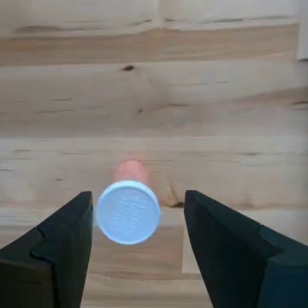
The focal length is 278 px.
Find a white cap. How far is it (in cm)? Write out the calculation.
Position in the image: (128, 209)
Opposite edges: (127, 181), (127, 244)
Apparent size = 244 - 181 = 63 px
Real size ≈ 2.6 cm
Distance = focal length · real size / apparent size = 278 · 2.6 / 63 = 11.5 cm
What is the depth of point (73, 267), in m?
0.074
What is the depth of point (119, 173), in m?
0.172
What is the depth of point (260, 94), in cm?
16.5
